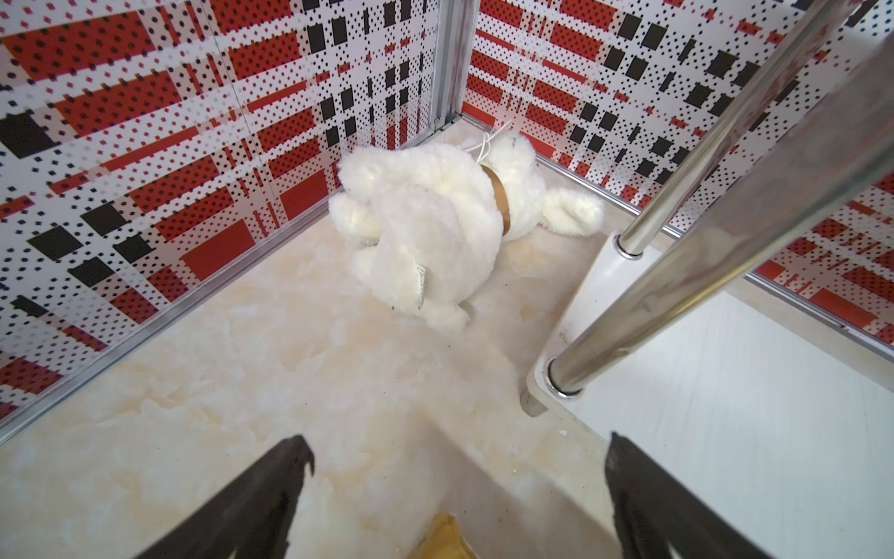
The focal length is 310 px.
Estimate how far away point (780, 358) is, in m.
0.27
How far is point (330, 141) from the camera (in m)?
0.40
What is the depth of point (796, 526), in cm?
20.0
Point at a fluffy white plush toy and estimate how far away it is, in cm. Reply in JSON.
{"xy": [420, 202], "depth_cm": 23.5}
